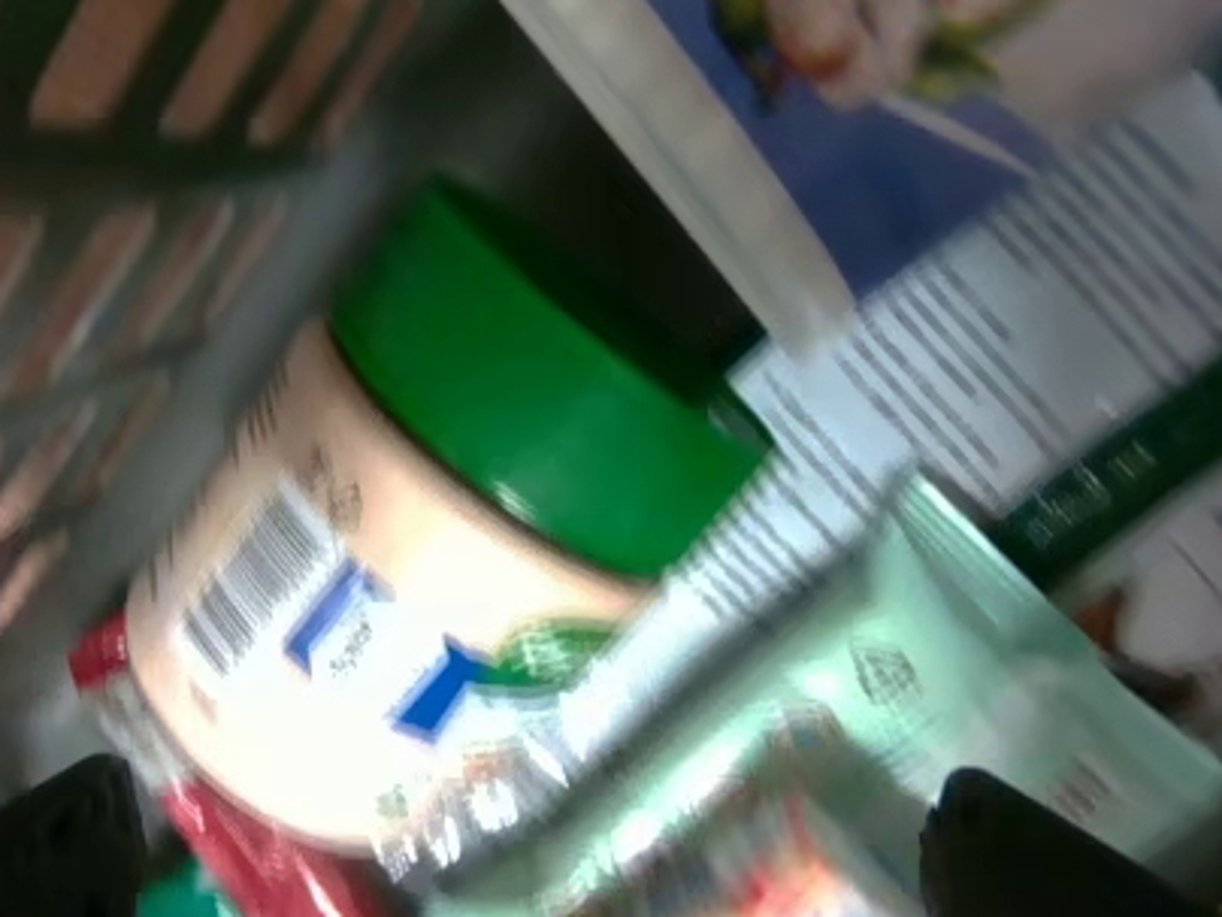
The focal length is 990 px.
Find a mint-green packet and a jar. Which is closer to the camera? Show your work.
Mint-green packet: pixel (927, 676), depth ≈ 17.0 cm
Jar: pixel (485, 467), depth ≈ 11.4 cm
Compare the depths: 11.4 < 17.0
Closer: jar
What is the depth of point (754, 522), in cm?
17.7
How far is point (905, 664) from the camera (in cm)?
17.1
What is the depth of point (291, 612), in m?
0.124
